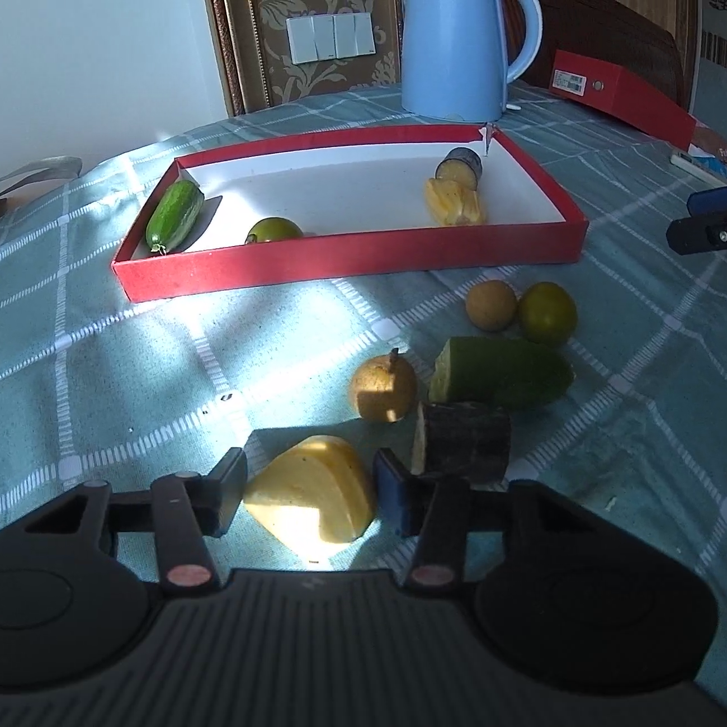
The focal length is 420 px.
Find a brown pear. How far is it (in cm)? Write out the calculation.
Position in the image: (384, 386)
Edges: (350, 402), (416, 376)
Apparent size = sqrt((416 - 350)^2 + (402 - 376)^2) = 71 px
Real size ≈ 3.1 cm
Distance = focal length * real size / apparent size = 420 * 3.1 / 71 = 18.3 cm
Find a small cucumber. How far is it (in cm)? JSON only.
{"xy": [174, 216], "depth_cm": 28.1}
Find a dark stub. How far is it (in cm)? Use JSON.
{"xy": [462, 445], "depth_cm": 13.8}
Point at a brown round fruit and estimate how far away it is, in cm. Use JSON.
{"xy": [491, 305], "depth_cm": 20.1}
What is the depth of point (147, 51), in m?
0.49
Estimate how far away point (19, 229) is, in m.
0.39
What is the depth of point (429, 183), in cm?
27.7
